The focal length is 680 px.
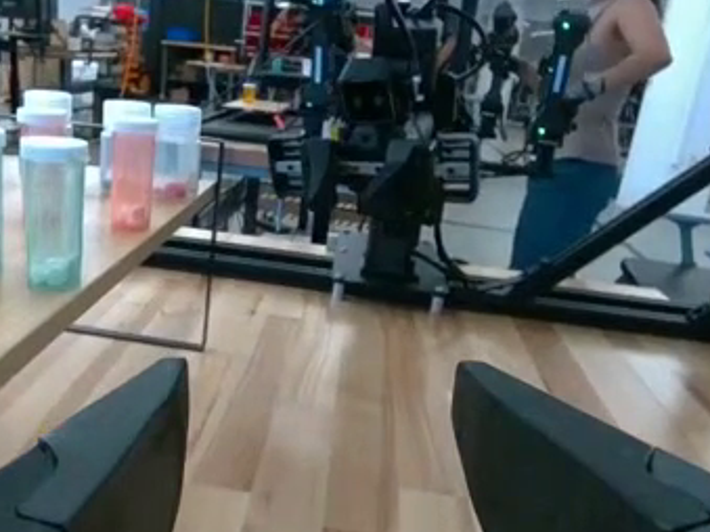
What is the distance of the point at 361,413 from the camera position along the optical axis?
0.515 m

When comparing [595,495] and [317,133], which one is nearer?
[595,495]

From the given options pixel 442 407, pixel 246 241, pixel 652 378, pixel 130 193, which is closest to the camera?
pixel 130 193

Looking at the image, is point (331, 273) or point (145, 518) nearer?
point (145, 518)

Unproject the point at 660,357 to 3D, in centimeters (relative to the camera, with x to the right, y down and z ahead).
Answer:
(30.4, 9.2, 72.2)

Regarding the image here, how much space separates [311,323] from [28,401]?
28.9 centimetres

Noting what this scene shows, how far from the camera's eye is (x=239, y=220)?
299.6cm

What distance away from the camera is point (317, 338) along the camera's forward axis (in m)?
0.640

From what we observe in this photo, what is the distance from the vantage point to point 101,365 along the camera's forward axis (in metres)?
0.524

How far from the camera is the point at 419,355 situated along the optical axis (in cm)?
63.7

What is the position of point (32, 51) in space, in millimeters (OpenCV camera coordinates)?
(-2239, -1495, 4481)

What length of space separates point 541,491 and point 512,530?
11 millimetres

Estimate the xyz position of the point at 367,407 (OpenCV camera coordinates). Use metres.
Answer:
(0.008, 0.109, 0.527)

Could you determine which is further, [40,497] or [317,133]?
[317,133]

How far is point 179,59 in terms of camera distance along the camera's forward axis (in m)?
4.355

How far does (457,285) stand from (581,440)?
2.281 ft

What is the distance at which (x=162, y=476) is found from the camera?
0.083 m

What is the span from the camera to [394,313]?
2.404 ft

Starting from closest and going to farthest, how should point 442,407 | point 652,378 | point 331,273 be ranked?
point 442,407
point 652,378
point 331,273

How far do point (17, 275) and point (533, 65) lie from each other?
1.657 ft

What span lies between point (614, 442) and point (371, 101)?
0.549 meters

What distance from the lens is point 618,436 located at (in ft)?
0.273
